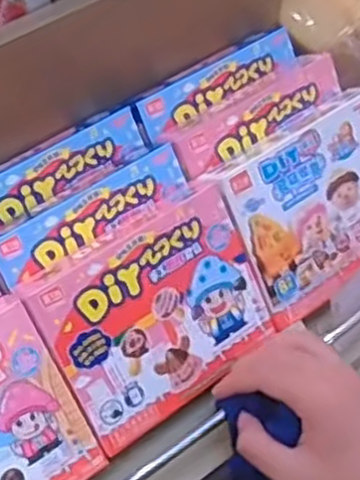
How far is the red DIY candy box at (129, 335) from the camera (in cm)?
49.5
